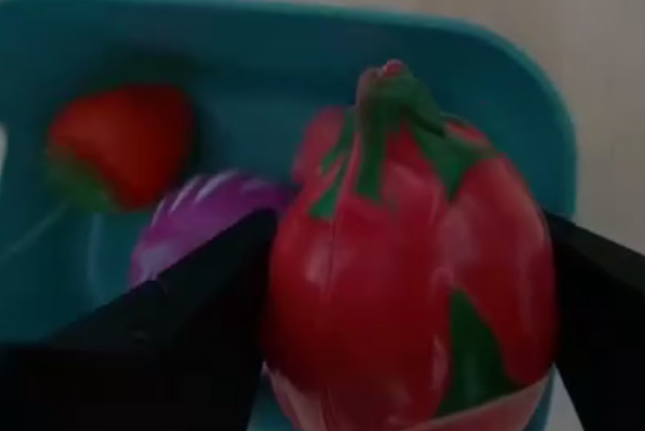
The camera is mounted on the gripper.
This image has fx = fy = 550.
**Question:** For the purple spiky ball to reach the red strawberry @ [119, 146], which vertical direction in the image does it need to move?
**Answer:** Up

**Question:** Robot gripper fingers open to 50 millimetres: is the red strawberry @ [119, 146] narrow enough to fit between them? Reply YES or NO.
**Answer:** YES

